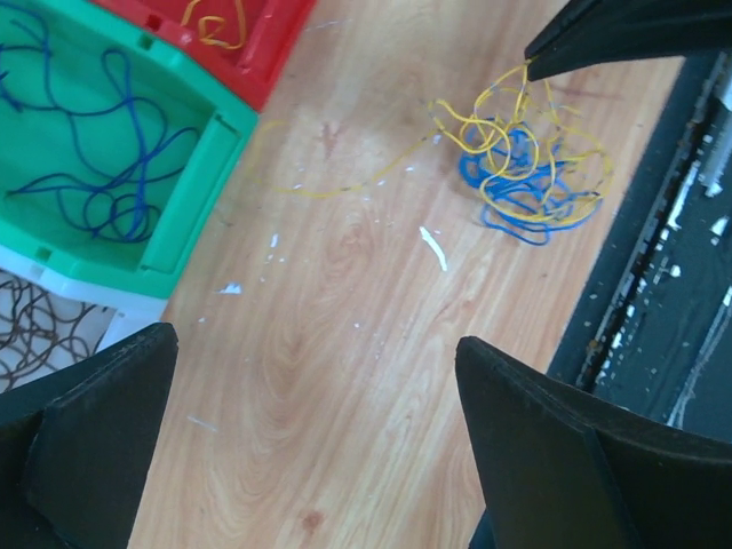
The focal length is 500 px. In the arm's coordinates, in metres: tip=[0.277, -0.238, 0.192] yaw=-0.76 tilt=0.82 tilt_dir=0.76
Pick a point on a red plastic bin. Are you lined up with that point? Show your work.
Red plastic bin: pixel (245, 68)
Where the gripper would land if lowered straight down: (302, 291)
Error right in the picture ≈ -0.034 m
Error up in the picture ≈ 0.125 m
Picture right, in the arm's axes = (cos(yaw), sin(yaw)) = (cos(-0.76), sin(-0.76)) = (0.725, -0.689)
Picture up, in the arm's axes = (-sin(yaw), cos(yaw)) = (0.689, 0.725)
Move = error right × picture right + error up × picture up = -0.034 × (0.725, -0.689) + 0.125 × (0.689, 0.725) = (0.061, 0.114) m
Target = tip + move = (0.277, -0.238) + (0.061, 0.114) = (0.338, -0.124) m
Length of the move = √(0.061² + 0.114²) = 0.129 m
Lined up (within 0.02 m)? 0.129 ≥ 0.02, so no
